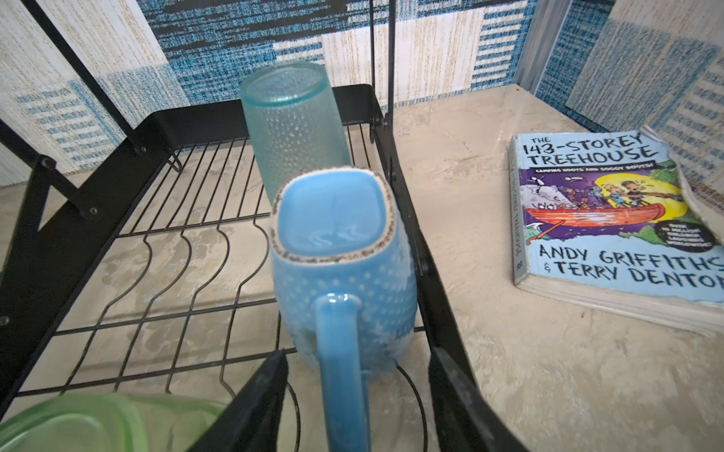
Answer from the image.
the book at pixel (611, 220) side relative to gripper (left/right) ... Right.
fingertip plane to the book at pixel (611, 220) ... 0.136 metres.
